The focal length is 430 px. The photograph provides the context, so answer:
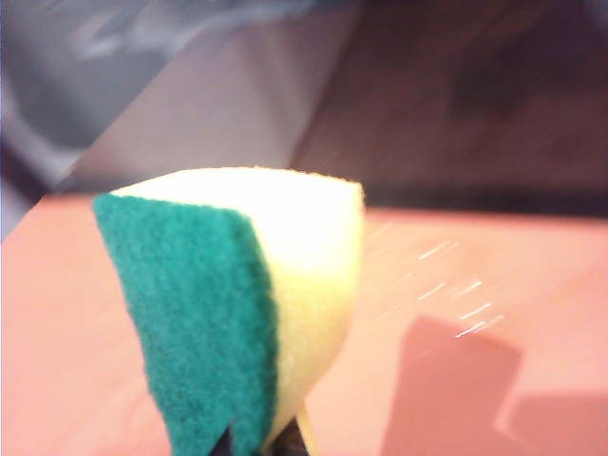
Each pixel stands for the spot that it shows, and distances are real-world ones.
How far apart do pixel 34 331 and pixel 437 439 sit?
41.1 centimetres

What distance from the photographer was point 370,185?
478mm

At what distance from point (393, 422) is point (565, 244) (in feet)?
0.68

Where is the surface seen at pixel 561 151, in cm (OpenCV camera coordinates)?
(25.6, -7.6, 44.0)

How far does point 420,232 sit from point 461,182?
0.08 metres

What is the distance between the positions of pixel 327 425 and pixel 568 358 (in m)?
0.18

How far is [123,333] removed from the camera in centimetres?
42.1

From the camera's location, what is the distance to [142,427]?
35.1cm

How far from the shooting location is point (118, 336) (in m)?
0.42

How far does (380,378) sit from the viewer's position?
0.33 meters

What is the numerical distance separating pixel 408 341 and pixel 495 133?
0.896 ft

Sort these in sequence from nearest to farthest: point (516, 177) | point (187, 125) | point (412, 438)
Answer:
point (412, 438) < point (516, 177) < point (187, 125)

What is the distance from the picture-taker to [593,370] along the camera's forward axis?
0.29 m

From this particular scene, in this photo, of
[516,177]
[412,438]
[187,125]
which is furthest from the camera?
[187,125]

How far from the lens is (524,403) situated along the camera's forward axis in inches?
11.45

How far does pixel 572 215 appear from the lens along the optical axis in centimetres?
38.6

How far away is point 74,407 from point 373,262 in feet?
0.97

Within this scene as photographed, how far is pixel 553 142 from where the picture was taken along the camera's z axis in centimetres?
45.1

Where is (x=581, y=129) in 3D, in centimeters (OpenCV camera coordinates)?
(28.4, -10.1, 45.3)

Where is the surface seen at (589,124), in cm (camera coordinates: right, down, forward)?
(29.4, -10.7, 45.5)

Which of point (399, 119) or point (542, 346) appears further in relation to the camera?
point (399, 119)
